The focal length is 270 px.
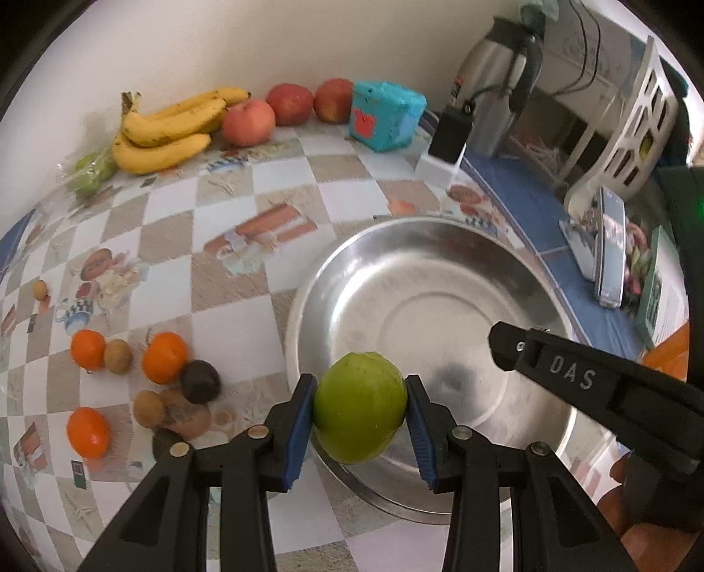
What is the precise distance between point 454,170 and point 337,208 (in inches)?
5.96

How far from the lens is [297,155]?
0.928 feet

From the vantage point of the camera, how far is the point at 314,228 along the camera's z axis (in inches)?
9.11

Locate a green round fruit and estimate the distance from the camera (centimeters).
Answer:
[360, 407], 9.3 centimeters

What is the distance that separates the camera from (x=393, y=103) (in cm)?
24.5

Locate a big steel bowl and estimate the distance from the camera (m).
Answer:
[440,264], 0.229 m

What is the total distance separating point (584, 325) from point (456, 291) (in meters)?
0.183

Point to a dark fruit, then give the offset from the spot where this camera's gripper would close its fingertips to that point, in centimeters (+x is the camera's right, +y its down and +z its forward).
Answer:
(200,380), offset (-9.5, 0.8, 1.1)

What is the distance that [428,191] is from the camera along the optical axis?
284 mm

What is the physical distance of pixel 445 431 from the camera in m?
0.078

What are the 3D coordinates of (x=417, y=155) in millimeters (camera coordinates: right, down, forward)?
(84, -213, 324)

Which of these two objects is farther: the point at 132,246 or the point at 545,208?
the point at 545,208

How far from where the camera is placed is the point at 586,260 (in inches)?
11.29

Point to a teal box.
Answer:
(385, 114)

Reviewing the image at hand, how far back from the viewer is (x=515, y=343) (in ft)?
0.442

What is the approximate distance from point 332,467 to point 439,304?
0.488ft

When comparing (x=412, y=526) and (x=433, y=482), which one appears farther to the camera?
(x=412, y=526)

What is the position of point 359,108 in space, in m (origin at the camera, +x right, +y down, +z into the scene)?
(0.004, -0.255, 0.274)

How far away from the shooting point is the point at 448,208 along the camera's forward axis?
0.274 metres

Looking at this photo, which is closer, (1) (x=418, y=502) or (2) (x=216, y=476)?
(2) (x=216, y=476)

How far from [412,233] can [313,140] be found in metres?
0.211
